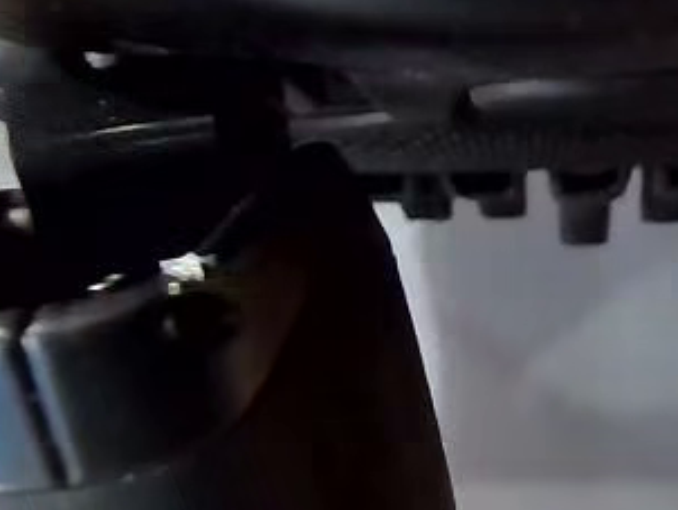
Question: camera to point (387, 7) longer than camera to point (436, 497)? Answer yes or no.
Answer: no

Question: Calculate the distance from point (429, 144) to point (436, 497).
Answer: approx. 0.046 m

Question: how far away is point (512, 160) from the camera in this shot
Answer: approx. 0.087 m

